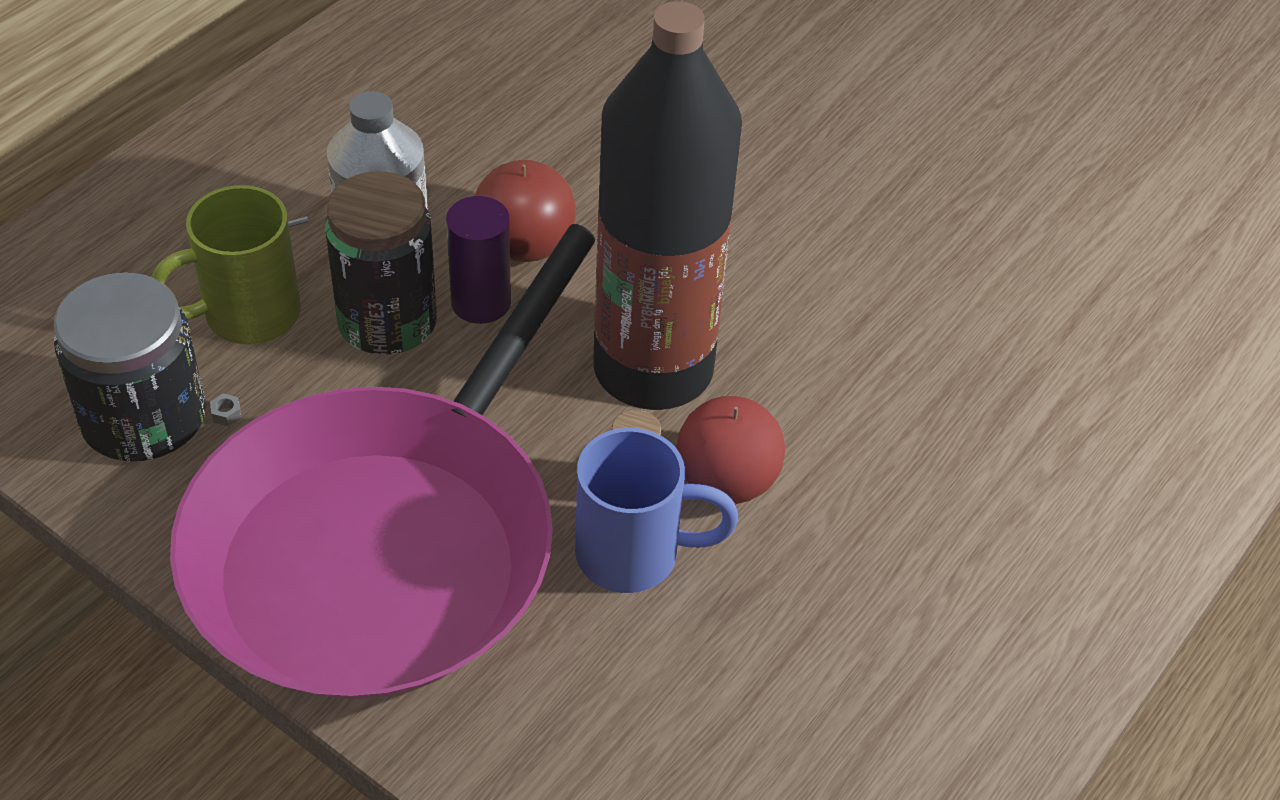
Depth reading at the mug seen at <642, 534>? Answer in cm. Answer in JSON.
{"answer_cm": 111.1}
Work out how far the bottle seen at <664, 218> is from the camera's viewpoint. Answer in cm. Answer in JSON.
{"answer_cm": 111.6}
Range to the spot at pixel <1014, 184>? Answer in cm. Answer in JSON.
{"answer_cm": 142.8}
